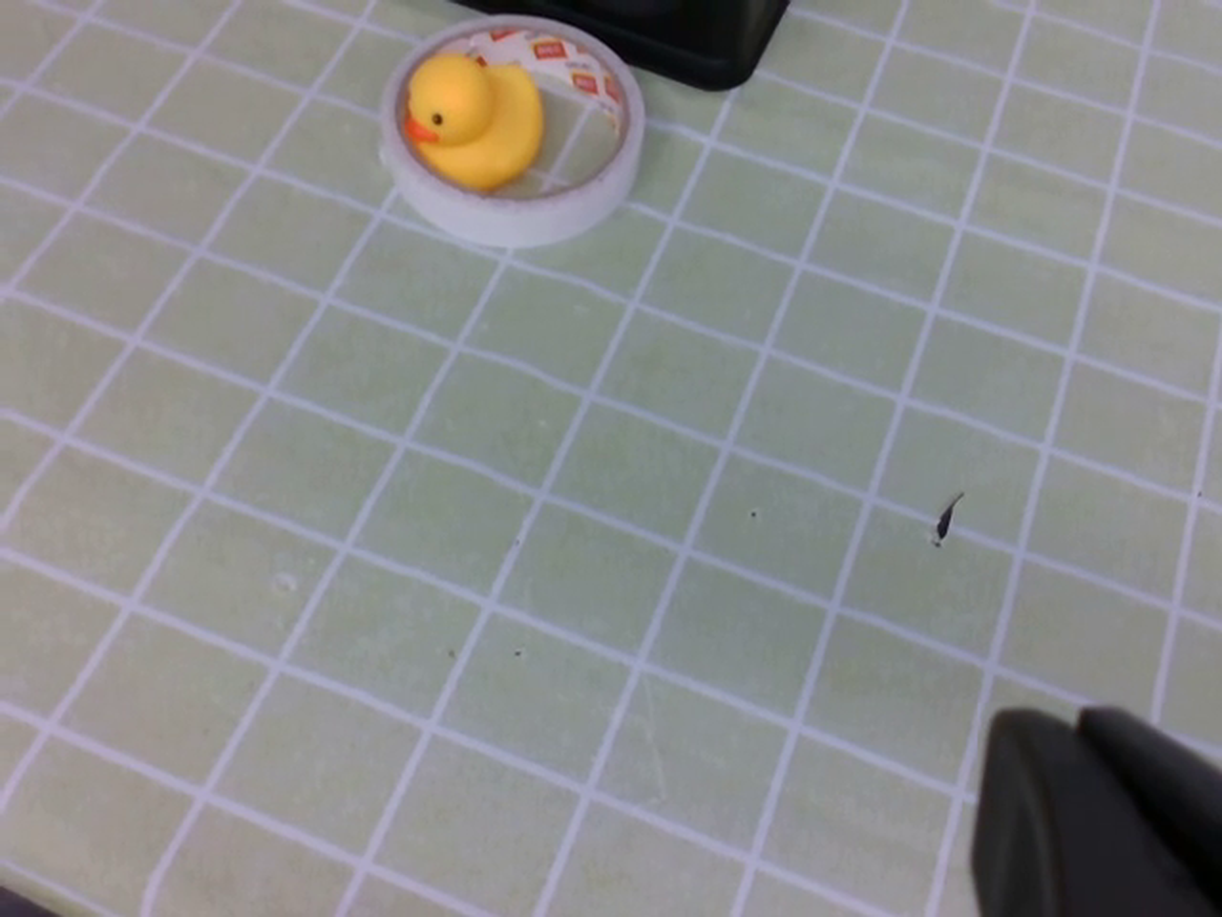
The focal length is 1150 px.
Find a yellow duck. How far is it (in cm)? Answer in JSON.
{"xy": [472, 125], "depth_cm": 39.1}
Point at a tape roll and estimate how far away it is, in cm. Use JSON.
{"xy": [558, 52], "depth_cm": 43.7}
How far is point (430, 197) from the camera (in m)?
0.398
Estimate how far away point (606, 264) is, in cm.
40.8
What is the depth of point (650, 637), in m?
0.348
